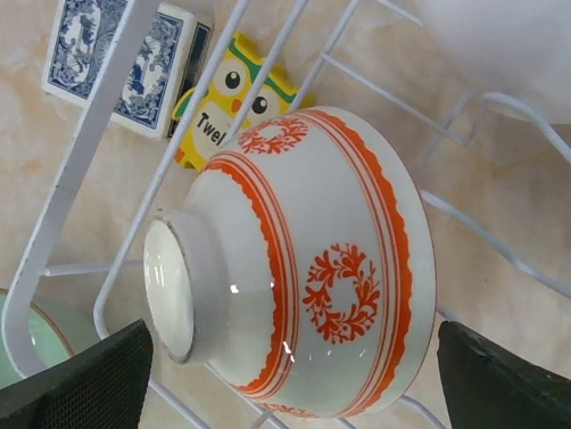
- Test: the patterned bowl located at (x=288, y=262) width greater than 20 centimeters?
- nope
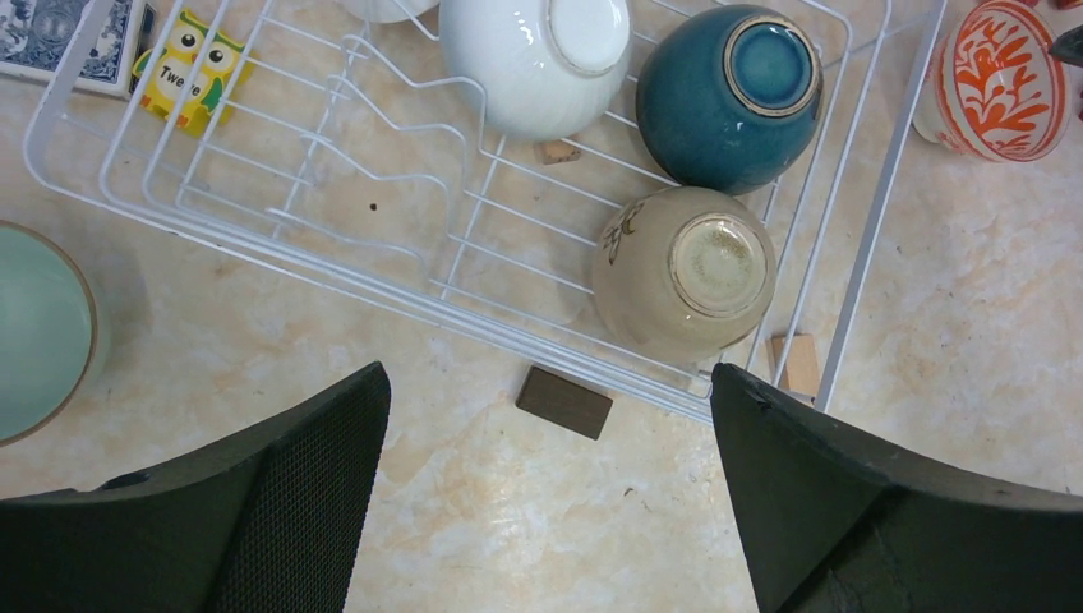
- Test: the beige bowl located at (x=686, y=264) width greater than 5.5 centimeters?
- yep
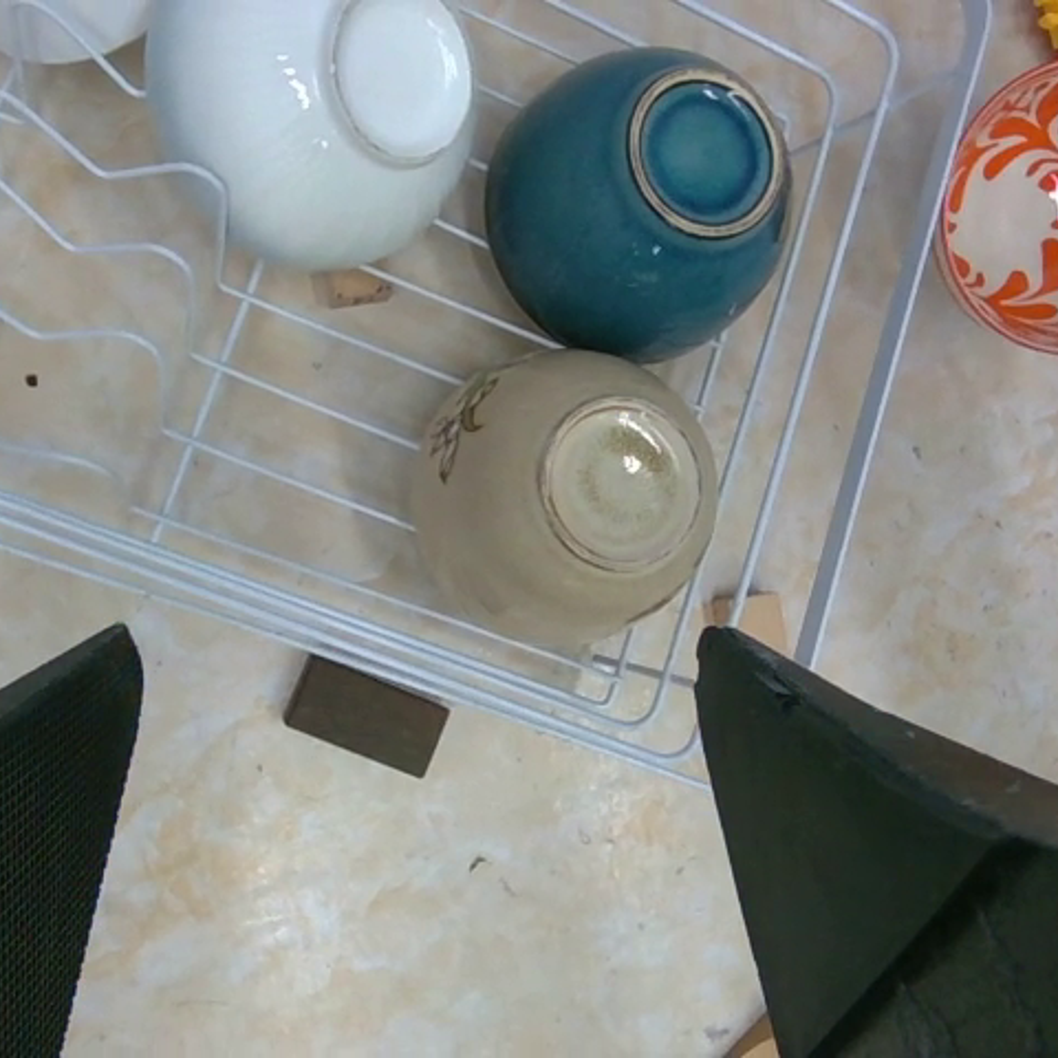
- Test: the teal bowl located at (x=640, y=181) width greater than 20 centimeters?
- nope
